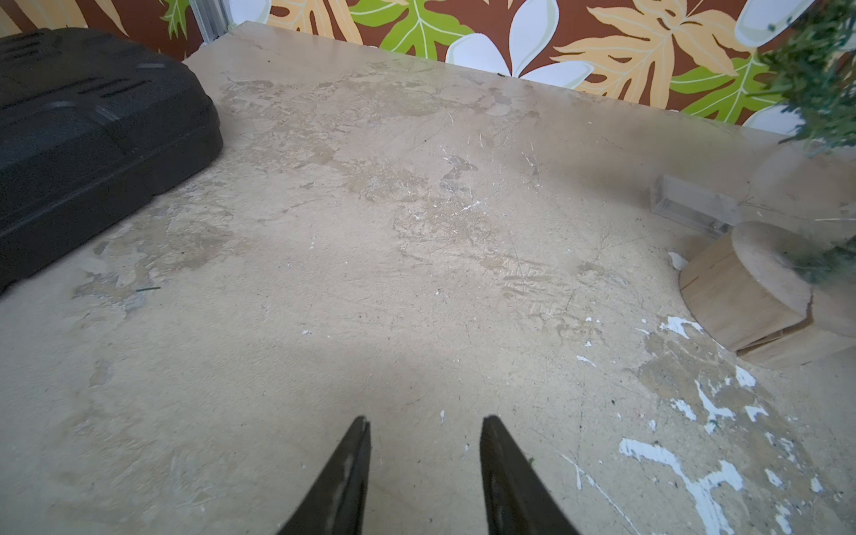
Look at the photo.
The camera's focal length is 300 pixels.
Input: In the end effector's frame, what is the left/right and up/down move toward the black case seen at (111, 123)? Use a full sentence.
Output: The gripper should go 0.197 metres to the left and 0.077 metres up.
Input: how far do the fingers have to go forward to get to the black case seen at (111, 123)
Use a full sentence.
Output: The gripper's remaining advance to be level with the black case seen at (111, 123) is 0.142 metres.
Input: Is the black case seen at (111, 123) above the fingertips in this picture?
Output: Yes.
